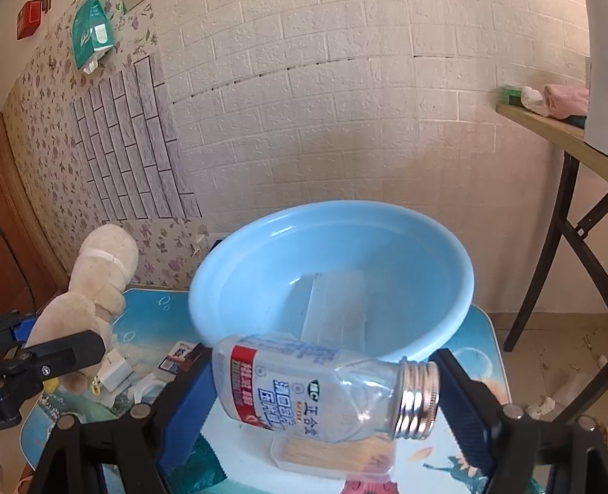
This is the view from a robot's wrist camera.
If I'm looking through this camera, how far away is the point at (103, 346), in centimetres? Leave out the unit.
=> 12.6
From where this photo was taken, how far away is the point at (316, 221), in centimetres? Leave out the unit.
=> 36.5
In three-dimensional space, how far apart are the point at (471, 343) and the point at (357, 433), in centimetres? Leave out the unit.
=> 23.2
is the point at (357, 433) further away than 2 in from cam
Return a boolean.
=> true
